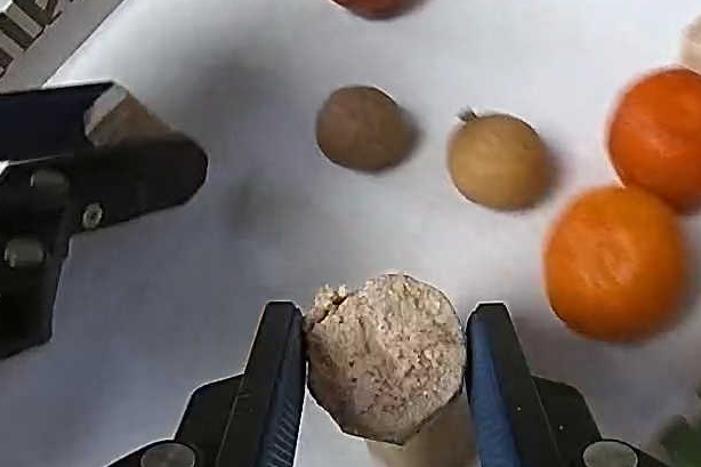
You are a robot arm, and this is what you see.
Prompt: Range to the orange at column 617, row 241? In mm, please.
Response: Close to 136 mm.

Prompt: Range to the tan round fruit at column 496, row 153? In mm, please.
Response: Close to 161 mm.

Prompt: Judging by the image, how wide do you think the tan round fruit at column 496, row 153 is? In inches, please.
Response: It's about 1.0 in across.

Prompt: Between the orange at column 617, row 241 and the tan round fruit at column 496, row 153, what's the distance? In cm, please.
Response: I'd say 3.7 cm.

